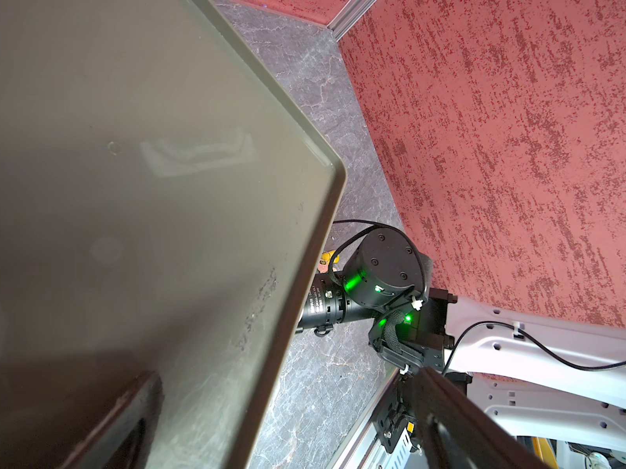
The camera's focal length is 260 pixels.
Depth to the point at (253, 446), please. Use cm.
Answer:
10.9 cm
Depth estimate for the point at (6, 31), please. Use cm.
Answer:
8.2 cm
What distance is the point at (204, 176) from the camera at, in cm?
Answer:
12.5 cm
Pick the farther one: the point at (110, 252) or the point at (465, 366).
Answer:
The point at (465, 366)
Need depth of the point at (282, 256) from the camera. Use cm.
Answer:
14.8 cm
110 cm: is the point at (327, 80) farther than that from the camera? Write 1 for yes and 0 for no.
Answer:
0
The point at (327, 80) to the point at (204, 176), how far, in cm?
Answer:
57.6 cm
